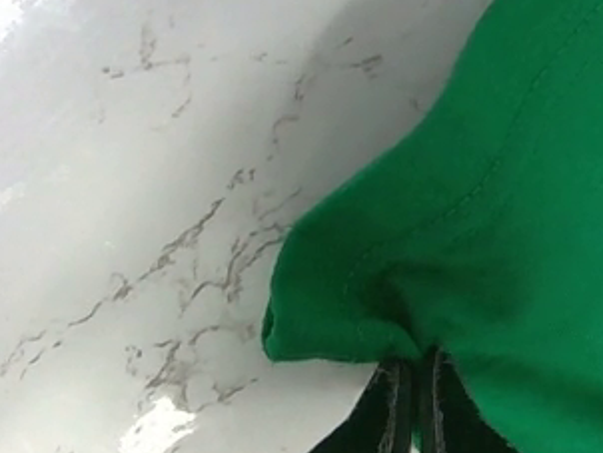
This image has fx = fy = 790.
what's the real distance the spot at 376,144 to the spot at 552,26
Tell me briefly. Estimated: 3.7 centimetres.
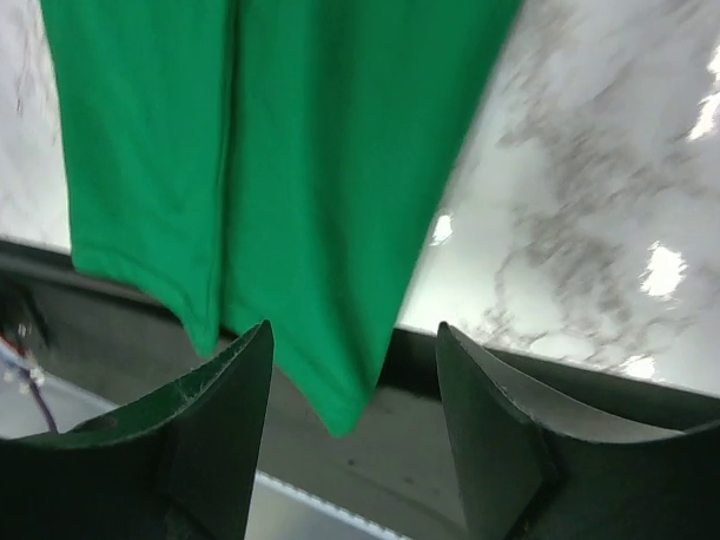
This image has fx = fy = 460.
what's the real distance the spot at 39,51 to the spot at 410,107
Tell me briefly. Estimated: 20.8 centimetres.
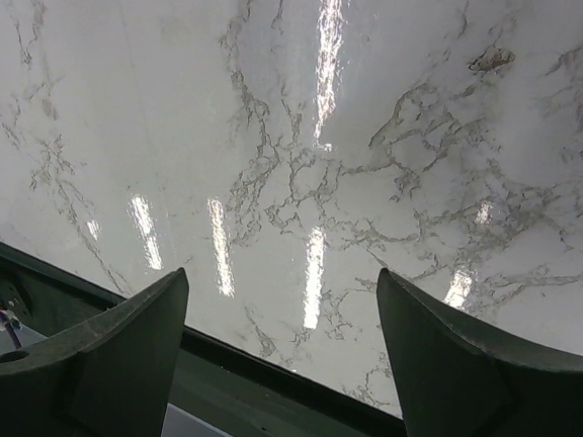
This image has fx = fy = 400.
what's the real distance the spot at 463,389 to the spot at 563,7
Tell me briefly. Estimated: 11.2 centimetres.
